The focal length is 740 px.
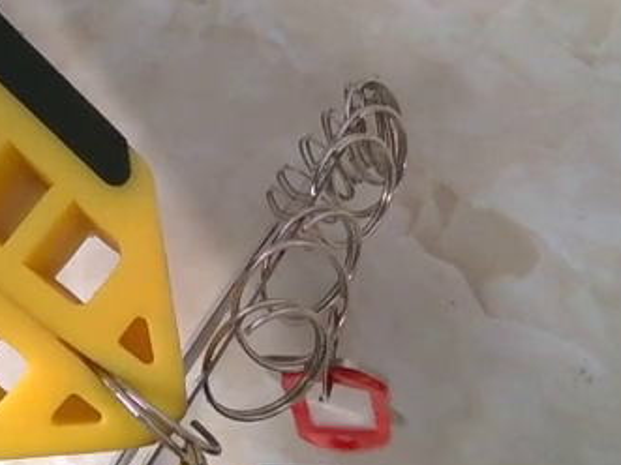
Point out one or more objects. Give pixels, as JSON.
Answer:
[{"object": "keyring", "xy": [321, 242]}, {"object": "red-tagged key", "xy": [334, 405]}]

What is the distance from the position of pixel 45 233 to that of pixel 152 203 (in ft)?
0.05

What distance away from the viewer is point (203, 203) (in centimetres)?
25.4

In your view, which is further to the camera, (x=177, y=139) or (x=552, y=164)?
(x=177, y=139)

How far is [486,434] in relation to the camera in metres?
0.21

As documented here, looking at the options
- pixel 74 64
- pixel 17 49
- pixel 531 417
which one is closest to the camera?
pixel 17 49

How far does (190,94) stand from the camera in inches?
10.83

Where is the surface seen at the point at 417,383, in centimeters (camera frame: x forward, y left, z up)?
(22.0, -3.0, -4.4)

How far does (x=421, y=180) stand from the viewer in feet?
0.81

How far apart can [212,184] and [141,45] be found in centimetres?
7.4

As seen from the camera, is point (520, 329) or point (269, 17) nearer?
point (520, 329)

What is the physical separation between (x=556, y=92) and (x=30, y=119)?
0.20 meters

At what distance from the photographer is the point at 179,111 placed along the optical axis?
0.895 ft

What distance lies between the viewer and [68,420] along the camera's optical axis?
97mm

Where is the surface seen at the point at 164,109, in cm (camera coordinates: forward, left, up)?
(27.4, 5.5, 4.6)

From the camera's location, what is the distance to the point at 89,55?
290mm

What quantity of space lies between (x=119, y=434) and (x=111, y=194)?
33 mm

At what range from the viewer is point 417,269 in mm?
236
